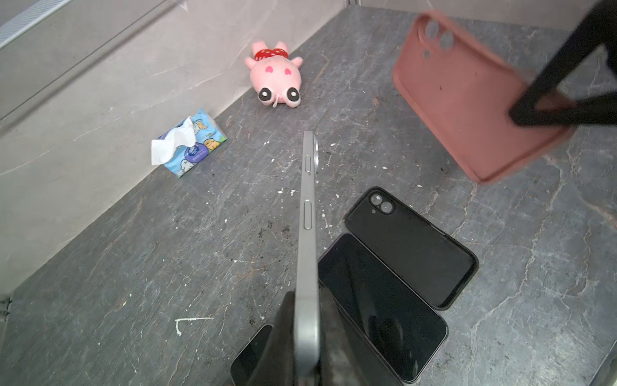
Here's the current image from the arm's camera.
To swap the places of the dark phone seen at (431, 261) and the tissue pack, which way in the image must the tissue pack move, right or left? Right.
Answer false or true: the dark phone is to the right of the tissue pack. True.
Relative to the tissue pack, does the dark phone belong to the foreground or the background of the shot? The foreground.
